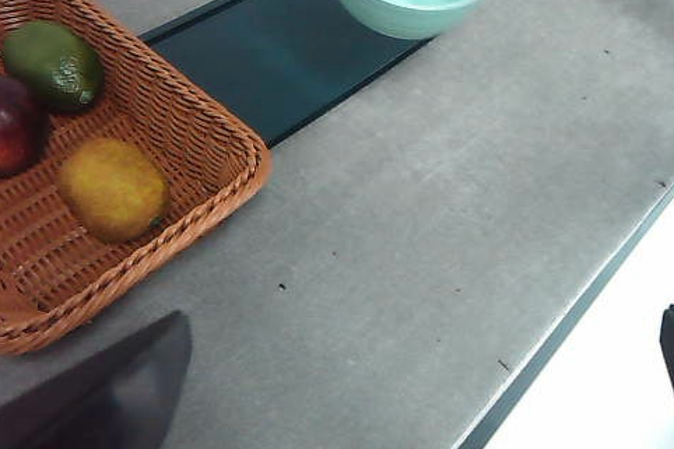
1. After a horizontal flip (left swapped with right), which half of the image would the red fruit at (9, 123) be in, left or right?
right
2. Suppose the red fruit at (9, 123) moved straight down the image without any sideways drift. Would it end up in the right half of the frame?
no
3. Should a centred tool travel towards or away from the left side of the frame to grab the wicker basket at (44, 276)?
towards
